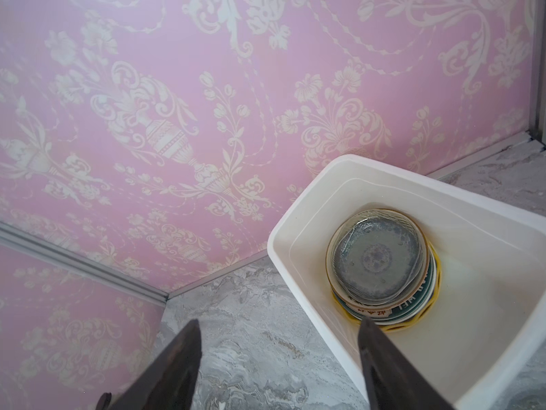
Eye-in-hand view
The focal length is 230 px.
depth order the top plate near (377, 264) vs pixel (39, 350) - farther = pixel (39, 350)
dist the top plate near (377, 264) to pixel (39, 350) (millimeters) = 901
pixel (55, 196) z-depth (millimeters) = 590
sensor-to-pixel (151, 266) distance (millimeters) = 819
